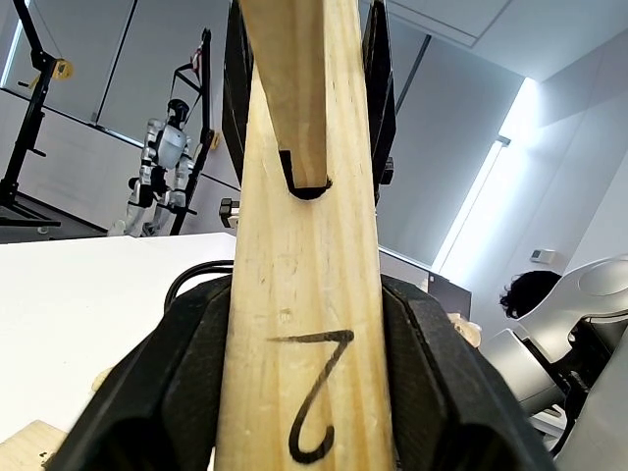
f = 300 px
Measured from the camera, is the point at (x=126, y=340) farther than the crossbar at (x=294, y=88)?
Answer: Yes
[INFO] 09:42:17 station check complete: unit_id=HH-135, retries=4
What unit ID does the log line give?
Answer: The unit ID in the log line is HH-135.
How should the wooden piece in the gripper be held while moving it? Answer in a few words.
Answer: Firmly, by its flat sides.
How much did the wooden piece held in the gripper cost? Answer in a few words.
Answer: Can't tell from the photo.
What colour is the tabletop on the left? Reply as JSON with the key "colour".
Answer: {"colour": "white"}
